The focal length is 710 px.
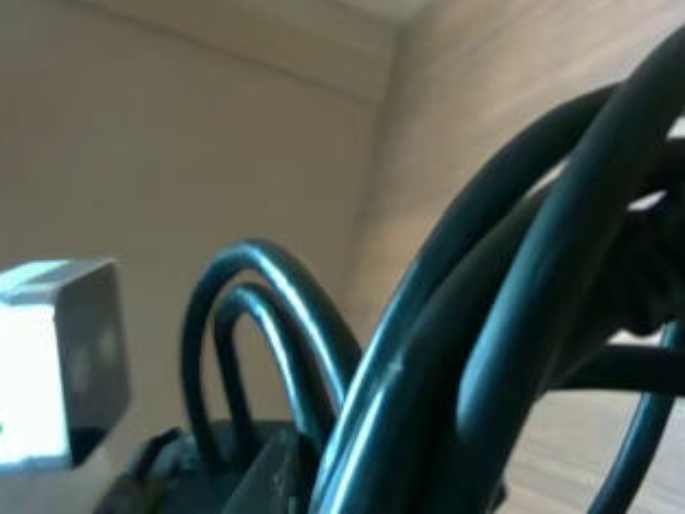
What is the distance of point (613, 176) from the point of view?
6.7 centimetres

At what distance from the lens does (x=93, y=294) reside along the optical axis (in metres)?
0.176

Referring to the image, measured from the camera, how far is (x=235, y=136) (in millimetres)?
876

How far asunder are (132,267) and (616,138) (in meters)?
0.833

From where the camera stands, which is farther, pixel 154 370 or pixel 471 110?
pixel 154 370

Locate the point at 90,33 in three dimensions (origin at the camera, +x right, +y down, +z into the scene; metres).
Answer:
(-0.301, -0.268, 0.840)

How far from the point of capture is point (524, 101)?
553 mm

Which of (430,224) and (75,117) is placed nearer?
(430,224)

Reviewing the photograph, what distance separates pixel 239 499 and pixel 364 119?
861mm

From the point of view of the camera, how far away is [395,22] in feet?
2.972

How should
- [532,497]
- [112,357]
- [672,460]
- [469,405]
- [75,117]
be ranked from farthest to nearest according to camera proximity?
[75,117] → [532,497] → [672,460] → [112,357] → [469,405]

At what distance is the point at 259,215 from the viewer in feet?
2.898

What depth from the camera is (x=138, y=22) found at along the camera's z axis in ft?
2.789

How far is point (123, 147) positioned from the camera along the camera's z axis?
0.852 metres

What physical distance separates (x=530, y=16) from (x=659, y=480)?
1.262 ft

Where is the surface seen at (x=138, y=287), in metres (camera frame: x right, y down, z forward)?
(-0.241, 0.035, 0.856)

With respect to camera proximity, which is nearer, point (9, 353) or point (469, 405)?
point (469, 405)

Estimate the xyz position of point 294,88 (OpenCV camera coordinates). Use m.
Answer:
(-0.060, -0.214, 0.889)

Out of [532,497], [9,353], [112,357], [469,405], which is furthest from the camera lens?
[532,497]

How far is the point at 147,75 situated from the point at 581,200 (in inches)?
33.74

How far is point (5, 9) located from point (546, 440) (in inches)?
30.08

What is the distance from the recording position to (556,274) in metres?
0.063

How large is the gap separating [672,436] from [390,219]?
19.05 inches
